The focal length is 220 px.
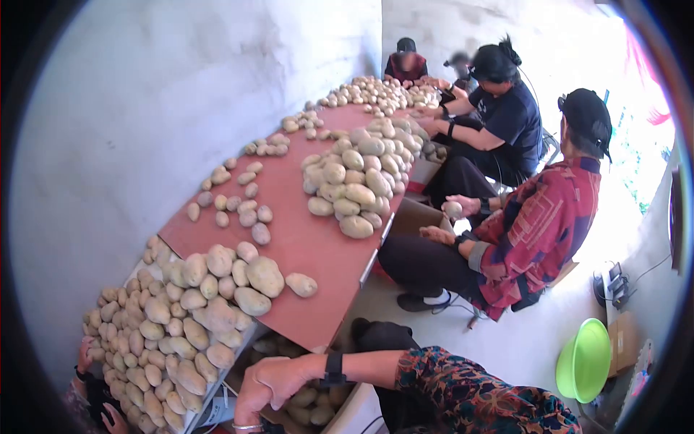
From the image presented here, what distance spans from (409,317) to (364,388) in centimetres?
42.2

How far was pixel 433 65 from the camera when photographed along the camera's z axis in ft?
6.079

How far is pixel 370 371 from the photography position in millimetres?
293

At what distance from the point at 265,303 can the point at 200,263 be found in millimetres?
195

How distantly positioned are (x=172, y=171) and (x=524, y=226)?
1235mm

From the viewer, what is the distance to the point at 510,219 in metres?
0.480

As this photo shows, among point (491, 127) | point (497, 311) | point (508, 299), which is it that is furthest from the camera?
point (491, 127)

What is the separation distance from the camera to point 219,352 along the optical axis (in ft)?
1.206

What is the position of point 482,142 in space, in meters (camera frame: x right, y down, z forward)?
(0.597, -0.340, 0.808)

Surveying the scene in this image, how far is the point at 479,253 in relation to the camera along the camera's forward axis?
51.8 cm

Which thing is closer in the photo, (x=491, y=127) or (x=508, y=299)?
(x=508, y=299)

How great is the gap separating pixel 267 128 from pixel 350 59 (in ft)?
3.508

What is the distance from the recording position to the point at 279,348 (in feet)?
2.273

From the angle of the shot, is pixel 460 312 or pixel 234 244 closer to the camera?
pixel 234 244

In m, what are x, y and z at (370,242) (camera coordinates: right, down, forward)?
(0.061, 0.062, 0.599)

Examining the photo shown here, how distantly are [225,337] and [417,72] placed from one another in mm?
2217

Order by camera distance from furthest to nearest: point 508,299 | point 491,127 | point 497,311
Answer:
point 491,127
point 497,311
point 508,299

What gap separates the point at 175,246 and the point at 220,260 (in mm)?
312

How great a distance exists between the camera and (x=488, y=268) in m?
0.500

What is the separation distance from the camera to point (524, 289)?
48.9cm

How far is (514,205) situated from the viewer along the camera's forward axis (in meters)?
0.465

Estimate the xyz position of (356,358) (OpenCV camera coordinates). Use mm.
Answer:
(15, 229, 315)

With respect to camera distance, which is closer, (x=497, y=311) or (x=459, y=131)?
(x=497, y=311)
